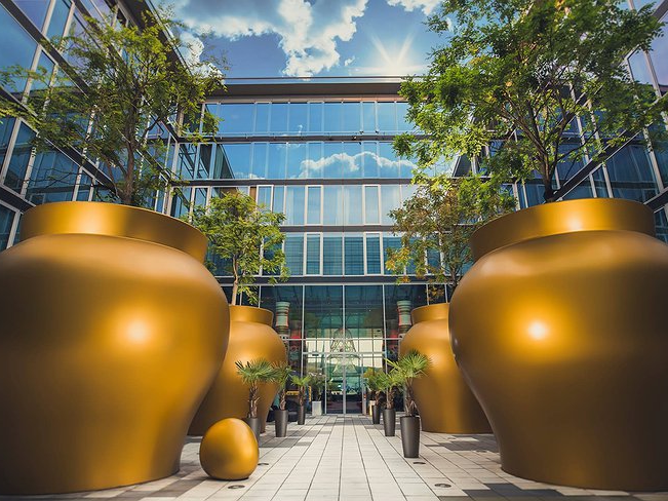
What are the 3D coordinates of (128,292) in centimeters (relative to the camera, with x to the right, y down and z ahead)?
(-280, 57, 540)

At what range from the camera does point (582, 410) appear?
16.0 feet

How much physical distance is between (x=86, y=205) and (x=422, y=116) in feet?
25.2

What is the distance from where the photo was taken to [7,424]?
4.87 metres

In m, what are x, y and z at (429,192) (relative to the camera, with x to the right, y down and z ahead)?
(4.00, -2.43, 16.16)

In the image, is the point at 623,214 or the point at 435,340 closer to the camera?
the point at 623,214

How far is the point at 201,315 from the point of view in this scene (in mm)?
6029

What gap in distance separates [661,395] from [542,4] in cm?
763

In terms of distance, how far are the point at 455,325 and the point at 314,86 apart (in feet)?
86.2

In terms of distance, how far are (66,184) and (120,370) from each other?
15.6m

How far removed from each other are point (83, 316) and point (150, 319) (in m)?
0.78

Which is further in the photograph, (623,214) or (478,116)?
(478,116)

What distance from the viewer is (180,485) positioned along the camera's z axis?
5727mm

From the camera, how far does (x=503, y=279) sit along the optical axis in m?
5.73

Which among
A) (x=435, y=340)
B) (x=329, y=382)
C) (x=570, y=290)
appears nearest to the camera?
(x=570, y=290)

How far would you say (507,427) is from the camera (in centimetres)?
570

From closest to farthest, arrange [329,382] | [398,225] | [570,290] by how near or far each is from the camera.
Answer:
[570,290]
[398,225]
[329,382]

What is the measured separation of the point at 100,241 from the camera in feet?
18.7

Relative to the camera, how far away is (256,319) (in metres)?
13.1

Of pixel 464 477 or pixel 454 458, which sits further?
pixel 454 458

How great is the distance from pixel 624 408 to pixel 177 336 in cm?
599

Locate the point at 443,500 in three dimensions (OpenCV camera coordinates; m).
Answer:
(1.41, 3.20, 4.94)

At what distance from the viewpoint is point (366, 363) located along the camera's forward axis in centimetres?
2324
